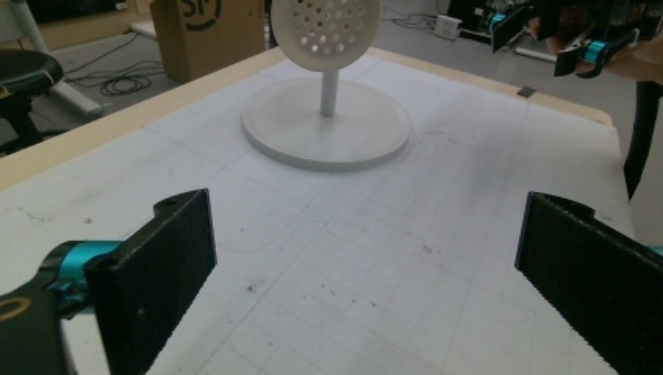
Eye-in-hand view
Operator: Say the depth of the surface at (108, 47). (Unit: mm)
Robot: Roughly 2162 mm from the viewpoint.
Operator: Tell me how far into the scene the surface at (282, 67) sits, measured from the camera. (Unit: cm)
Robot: Its depth is about 55.4 cm.
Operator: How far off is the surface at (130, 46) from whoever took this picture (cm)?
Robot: About 220.4 cm.
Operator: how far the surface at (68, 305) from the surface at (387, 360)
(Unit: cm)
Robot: ~19.5 cm
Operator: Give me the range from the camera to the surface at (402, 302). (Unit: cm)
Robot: Approximately 24.6 cm.
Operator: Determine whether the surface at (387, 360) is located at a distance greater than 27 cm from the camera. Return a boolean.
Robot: False
